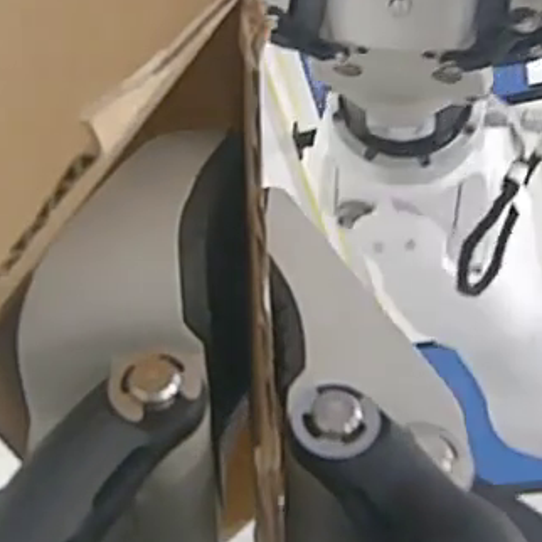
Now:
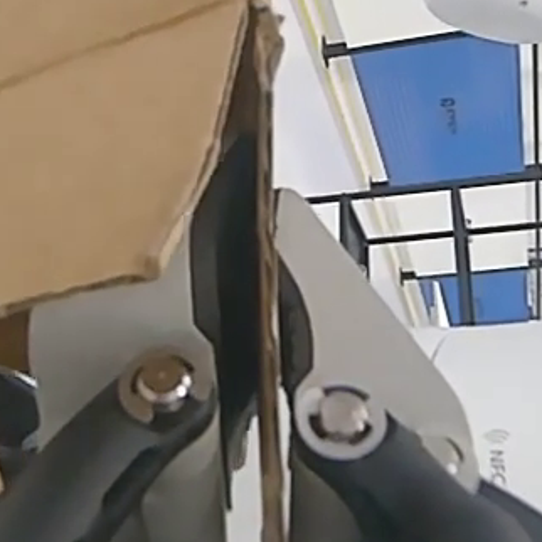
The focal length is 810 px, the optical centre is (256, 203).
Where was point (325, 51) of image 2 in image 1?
hidden
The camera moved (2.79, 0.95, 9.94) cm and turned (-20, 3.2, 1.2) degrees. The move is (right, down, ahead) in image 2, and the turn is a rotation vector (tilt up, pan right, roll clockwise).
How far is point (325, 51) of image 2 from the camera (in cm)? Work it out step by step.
Match in image 1: hidden, so can't triangulate
Depth by eye ≈ 426.3 cm
